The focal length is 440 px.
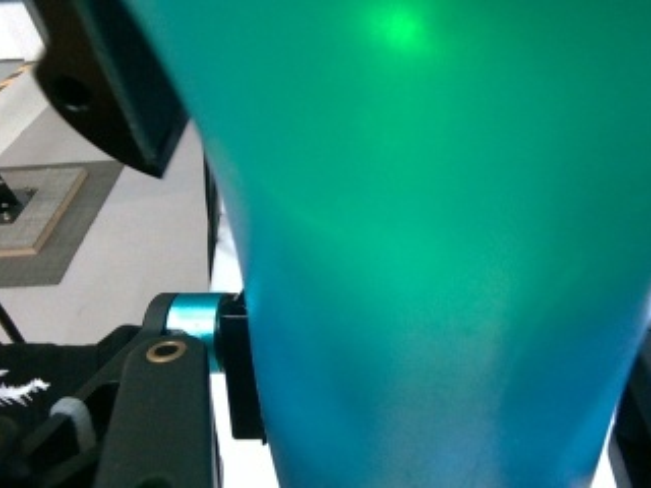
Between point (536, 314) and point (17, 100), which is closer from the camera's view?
point (536, 314)

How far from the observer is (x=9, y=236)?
1.386 metres

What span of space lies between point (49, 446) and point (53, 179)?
1822 millimetres

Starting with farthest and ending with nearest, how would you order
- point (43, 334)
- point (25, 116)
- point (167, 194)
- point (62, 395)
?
point (25, 116), point (167, 194), point (43, 334), point (62, 395)

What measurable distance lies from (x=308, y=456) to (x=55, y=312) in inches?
50.25

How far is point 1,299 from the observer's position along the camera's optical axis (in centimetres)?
119.6

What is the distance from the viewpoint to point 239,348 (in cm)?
8.7

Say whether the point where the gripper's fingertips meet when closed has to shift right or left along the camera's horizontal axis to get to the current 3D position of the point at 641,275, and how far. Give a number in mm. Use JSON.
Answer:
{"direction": "right", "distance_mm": 23}

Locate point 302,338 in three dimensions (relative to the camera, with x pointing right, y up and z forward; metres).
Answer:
(-0.003, -0.013, 0.060)

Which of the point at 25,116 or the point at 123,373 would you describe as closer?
the point at 123,373

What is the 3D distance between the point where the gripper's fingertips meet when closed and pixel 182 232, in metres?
1.310

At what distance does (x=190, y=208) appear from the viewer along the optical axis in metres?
1.438

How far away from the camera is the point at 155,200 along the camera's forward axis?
147.9cm

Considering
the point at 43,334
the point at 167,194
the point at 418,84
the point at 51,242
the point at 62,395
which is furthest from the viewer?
the point at 167,194

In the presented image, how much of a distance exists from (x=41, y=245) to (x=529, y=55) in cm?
157.0

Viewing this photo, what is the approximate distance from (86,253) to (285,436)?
1405 millimetres

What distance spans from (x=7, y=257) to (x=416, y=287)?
157.3 cm

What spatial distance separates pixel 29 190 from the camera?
1.568 meters

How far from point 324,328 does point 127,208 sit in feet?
5.053

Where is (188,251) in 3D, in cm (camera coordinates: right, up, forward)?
(-38.9, -2.0, 127.8)

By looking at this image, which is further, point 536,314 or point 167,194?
point 167,194

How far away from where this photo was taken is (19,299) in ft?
3.908

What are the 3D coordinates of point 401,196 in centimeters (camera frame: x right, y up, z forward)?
(0.8, 0.5, 4.5)

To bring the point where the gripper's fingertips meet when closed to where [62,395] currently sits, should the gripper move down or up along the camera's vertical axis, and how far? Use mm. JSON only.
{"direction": "down", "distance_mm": 99}

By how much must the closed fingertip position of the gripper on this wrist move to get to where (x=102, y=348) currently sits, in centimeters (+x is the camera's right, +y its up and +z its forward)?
(-19.6, -8.0, 25.9)

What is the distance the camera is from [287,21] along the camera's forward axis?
0.041 metres

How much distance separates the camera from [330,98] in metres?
0.043
